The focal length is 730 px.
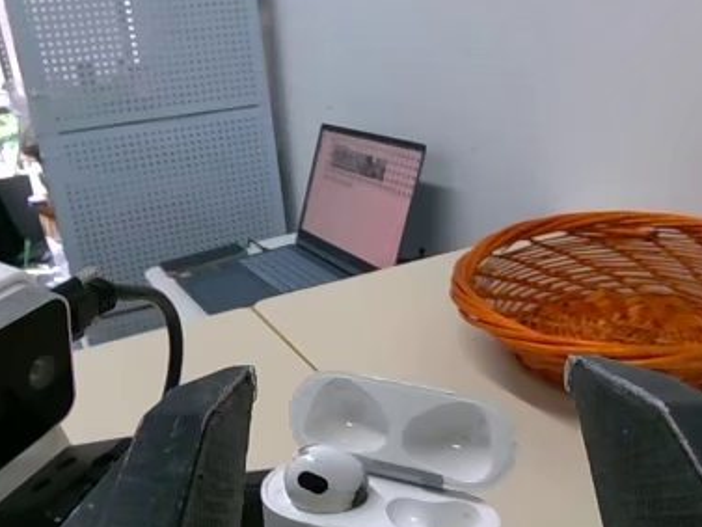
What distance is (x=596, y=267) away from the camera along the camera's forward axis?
2.220 feet

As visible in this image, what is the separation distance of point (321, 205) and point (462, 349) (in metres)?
0.687

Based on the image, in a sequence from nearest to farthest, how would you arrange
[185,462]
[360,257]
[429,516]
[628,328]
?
[185,462] → [429,516] → [628,328] → [360,257]

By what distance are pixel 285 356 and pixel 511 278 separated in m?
0.218

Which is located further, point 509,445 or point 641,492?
point 509,445

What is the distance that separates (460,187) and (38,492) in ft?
2.819

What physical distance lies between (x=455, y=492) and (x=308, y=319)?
539 millimetres

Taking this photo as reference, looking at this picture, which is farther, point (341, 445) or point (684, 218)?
point (684, 218)

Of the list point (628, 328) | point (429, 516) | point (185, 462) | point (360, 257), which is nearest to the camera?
point (185, 462)

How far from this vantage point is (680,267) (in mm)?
644

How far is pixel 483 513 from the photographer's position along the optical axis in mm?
168

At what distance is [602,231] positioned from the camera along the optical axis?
688mm

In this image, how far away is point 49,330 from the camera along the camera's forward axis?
0.213m

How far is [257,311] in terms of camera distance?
2.433 ft

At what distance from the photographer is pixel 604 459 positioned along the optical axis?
0.091m

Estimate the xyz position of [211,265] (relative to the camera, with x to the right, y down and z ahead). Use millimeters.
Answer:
(-247, 5, 1292)

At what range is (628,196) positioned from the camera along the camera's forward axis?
2.507ft

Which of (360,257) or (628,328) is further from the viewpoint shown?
(360,257)

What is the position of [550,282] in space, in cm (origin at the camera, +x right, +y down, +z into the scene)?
(18.5, 1.8, 67.3)

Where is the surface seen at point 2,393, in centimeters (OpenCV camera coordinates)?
(-9.7, 3.6, 20.0)

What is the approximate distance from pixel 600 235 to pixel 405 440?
0.561 m

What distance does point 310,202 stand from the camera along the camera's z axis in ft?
4.300

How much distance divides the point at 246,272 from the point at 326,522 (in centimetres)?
108.5
